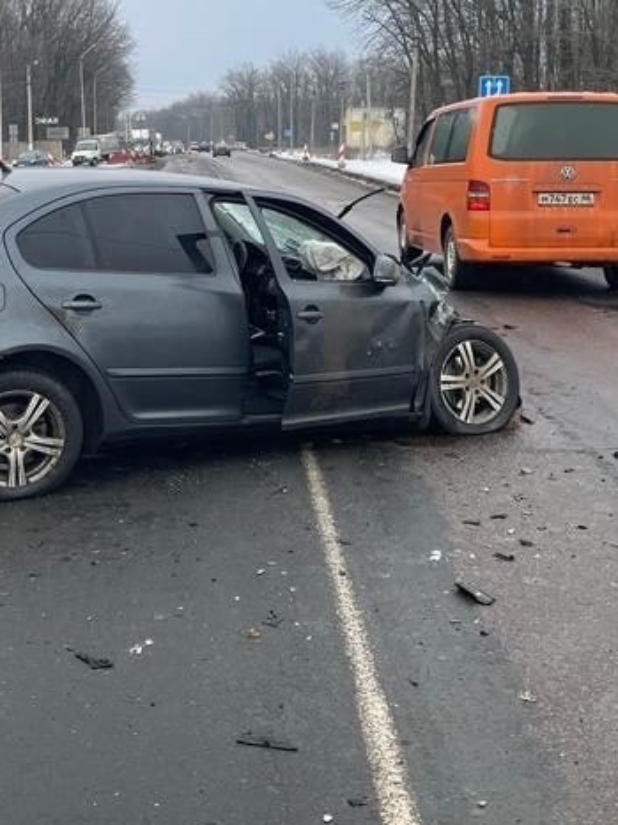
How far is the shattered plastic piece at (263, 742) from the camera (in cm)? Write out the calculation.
Edges: (235, 738), (299, 749)
Real size ≈ 19.3 cm
Size in pixels = √((299 − 235)² + (749 − 738)²) = 65 px
Focal length ≈ 1210 px
Depth = focal length × real size / size in pixels = 1210 × 19.3 / 65 = 359.3 cm
